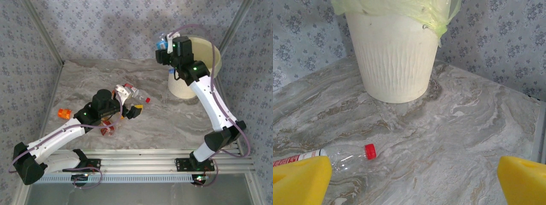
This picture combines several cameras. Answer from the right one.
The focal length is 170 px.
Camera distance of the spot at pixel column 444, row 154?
0.398 m

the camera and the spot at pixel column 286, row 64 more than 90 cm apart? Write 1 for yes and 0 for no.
0

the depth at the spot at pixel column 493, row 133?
0.451 m

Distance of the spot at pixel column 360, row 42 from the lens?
0.385 m

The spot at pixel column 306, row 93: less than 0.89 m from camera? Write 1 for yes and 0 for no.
1

